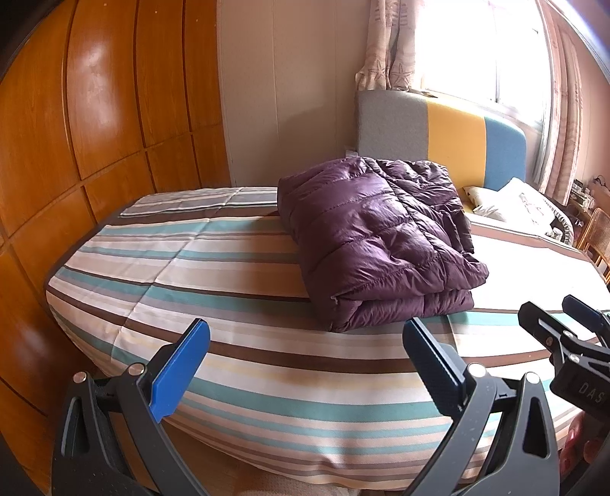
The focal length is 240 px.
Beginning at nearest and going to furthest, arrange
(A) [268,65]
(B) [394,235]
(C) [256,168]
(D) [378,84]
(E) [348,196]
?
1. (B) [394,235]
2. (E) [348,196]
3. (D) [378,84]
4. (A) [268,65]
5. (C) [256,168]

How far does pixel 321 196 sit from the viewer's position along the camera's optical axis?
12.95 inches

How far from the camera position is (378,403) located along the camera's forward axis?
18.2 centimetres

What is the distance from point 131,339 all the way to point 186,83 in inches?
53.25

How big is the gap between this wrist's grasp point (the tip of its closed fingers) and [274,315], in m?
0.160

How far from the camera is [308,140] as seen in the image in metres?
1.361

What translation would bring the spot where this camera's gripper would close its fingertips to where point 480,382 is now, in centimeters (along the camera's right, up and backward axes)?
(5.9, -0.7, 7.8)

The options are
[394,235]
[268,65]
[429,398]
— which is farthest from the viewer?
[268,65]

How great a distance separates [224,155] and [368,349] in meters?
1.629

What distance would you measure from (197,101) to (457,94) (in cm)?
161.2

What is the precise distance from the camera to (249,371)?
21.9cm

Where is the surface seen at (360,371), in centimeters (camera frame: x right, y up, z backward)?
(5.8, -11.7, -21.3)

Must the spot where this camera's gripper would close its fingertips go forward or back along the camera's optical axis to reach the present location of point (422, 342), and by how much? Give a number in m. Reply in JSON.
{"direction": "back", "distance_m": 0.045}

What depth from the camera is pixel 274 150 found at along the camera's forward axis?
1.445 meters

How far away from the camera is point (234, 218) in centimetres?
50.5

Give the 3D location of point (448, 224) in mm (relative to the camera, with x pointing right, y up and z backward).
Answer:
(200, 42, -279)

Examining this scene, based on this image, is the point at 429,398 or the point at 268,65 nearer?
the point at 429,398

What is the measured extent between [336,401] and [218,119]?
5.497 feet

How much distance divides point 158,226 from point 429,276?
0.579 meters

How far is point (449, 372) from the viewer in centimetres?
6.5

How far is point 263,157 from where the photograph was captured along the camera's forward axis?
1488 mm

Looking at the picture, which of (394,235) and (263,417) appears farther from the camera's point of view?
(394,235)

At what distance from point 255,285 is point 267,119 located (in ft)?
4.492

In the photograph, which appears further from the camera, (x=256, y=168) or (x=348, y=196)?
(x=256, y=168)

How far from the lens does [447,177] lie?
0.319 m

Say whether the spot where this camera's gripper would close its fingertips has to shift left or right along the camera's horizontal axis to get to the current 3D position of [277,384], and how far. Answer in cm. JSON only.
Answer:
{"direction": "left", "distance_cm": 2.6}

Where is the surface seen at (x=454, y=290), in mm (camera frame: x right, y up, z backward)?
(185, -43, -243)
